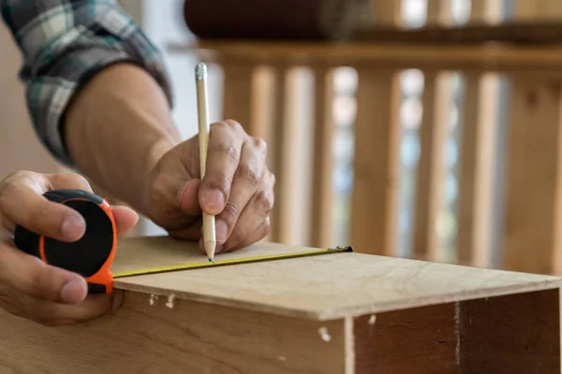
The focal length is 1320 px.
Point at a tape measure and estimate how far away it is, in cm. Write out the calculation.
Position in the image: (104, 246)
Endpoints: (14, 235), (351, 249)
Size in the image = sqrt((351 - 14)**2 + (249 - 235)**2) = 337 px
Actual size ~ 21.4 cm
Distance from the camera = focal length * actual size / size in the image = 1320 * 21.4 / 337 = 83.8 cm
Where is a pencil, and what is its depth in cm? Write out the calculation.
Position in the image: (202, 151)
Endpoints: (200, 64), (210, 261)
Size in the image = sqrt((210 - 200)**2 + (261 - 64)**2) = 197 px
Actual size ~ 14.3 cm
Distance from the camera = focal length * actual size / size in the image = 1320 * 14.3 / 197 = 95.8 cm
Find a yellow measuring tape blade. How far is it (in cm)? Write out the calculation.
Position in the image: (229, 263)
Endpoints: (113, 276), (351, 248)
Size in the image = sqrt((351 - 113)**2 + (276 - 248)**2) = 240 px
Actual size ~ 16.1 cm
Distance from the camera = focal length * actual size / size in the image = 1320 * 16.1 / 240 = 88.6 cm
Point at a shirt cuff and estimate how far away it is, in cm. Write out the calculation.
Position in the image: (69, 85)
Endpoints: (32, 117), (154, 51)
Size in the image = sqrt((154 - 32)**2 + (117 - 51)**2) = 139 px
Actual size ~ 12.9 cm
Distance from the camera = focal length * actual size / size in the image = 1320 * 12.9 / 139 = 122.5 cm
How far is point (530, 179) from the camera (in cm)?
166.5
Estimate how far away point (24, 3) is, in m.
1.25
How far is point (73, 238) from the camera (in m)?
0.82
